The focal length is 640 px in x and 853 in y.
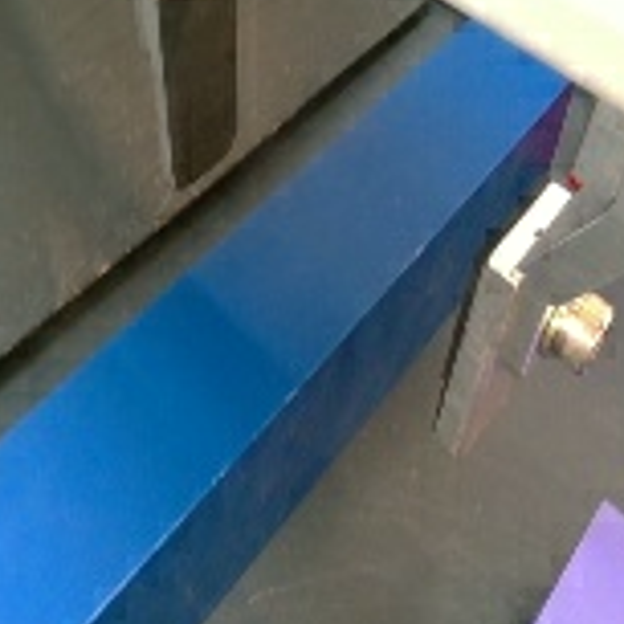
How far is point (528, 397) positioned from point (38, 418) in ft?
0.421

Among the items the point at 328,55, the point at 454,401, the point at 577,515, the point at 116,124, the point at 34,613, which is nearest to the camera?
the point at 34,613

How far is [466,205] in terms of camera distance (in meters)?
0.168

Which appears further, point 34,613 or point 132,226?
point 132,226

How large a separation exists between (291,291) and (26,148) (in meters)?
0.085

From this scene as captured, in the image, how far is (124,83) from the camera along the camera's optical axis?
19.4 centimetres

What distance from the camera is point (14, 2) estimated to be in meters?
0.176

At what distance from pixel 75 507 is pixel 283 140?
0.482 ft

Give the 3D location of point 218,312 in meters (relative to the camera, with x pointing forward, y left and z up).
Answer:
(0.142, 0.021, 0.000)

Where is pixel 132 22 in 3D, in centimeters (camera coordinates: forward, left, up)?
(19.7, 5.4, 6.5)

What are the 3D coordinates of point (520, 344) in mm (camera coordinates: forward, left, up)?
(121, -38, -5)

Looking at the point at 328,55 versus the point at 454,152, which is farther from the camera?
the point at 328,55

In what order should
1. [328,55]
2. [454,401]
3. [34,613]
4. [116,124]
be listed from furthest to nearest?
[328,55]
[116,124]
[454,401]
[34,613]

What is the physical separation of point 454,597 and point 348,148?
9.0cm

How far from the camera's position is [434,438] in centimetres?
17.2

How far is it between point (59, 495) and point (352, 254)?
77 mm

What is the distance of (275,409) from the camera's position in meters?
0.128

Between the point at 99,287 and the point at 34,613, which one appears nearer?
the point at 34,613

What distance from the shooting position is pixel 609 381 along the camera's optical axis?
0.608ft

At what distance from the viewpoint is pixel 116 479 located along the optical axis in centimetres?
11.8

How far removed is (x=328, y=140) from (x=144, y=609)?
0.511ft

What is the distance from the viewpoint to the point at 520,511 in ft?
0.528

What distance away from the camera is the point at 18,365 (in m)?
0.177
